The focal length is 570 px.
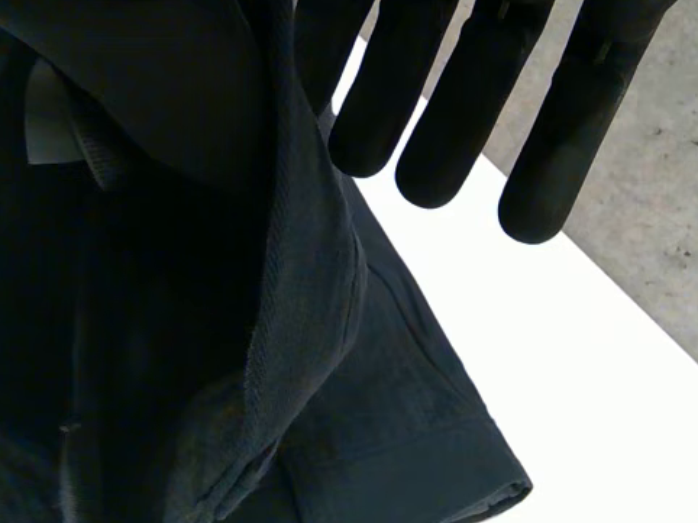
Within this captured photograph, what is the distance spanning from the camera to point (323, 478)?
24.4 cm

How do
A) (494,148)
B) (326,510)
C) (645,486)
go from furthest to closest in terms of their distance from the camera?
(494,148) → (645,486) → (326,510)

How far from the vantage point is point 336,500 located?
241mm

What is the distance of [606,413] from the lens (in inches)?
16.85

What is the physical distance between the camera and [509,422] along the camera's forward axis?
0.366m

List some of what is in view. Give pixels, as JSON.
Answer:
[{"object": "cloth", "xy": [317, 315]}]

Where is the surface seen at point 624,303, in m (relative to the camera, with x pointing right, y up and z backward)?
(0.302, -0.046, -0.625)

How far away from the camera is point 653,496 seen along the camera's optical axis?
0.383 meters

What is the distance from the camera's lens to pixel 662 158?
0.608m

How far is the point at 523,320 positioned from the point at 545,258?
0.487ft

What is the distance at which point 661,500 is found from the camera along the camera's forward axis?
38.3 cm

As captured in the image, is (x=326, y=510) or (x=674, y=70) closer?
(x=326, y=510)

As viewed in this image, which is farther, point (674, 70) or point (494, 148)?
point (494, 148)

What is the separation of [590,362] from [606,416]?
0.194 ft

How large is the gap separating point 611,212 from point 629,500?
375 mm

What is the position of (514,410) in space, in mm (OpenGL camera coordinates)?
(108, -97, -377)

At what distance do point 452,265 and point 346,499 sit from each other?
0.252 meters

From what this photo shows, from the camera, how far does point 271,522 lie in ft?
0.737
